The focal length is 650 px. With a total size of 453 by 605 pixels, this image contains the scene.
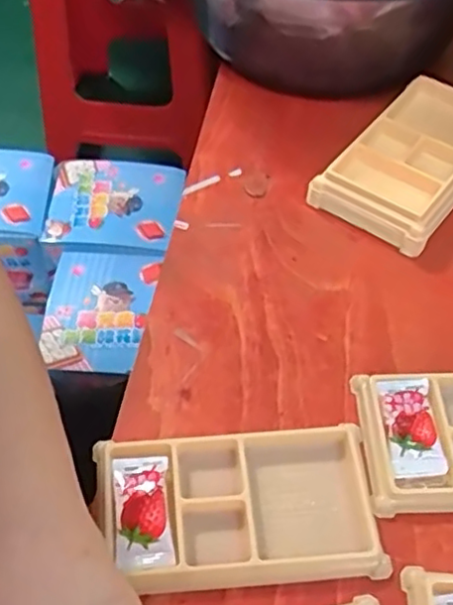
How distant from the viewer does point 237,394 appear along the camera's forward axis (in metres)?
0.360

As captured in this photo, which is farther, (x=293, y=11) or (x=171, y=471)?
(x=293, y=11)

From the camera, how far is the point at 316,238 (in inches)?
17.05

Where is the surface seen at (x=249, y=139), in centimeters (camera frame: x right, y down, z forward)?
(1.6, -11.4, 48.7)

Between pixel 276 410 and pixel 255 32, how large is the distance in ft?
0.917

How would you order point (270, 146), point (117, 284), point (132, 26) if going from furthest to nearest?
point (132, 26) > point (117, 284) > point (270, 146)

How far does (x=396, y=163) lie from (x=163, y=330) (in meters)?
0.193

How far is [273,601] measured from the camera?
0.287 m

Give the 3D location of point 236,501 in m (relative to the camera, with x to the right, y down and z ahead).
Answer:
(0.005, 0.098, 0.311)

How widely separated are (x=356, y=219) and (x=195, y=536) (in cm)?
23.4

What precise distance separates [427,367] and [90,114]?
1.068m

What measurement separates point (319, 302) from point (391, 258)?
0.060 metres

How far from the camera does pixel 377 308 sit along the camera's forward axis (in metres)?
0.396

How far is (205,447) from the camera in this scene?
1.088 ft

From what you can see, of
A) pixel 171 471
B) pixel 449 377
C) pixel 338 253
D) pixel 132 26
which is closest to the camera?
pixel 171 471

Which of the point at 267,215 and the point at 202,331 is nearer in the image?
the point at 202,331

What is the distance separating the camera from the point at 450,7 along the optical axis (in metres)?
0.485

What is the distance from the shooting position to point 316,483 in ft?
1.065

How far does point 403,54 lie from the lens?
520mm

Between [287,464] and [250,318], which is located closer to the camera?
[287,464]

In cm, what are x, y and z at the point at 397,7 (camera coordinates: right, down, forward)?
(10.7, -18.3, 44.5)

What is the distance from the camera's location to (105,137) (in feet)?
4.234

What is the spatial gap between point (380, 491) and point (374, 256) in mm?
162
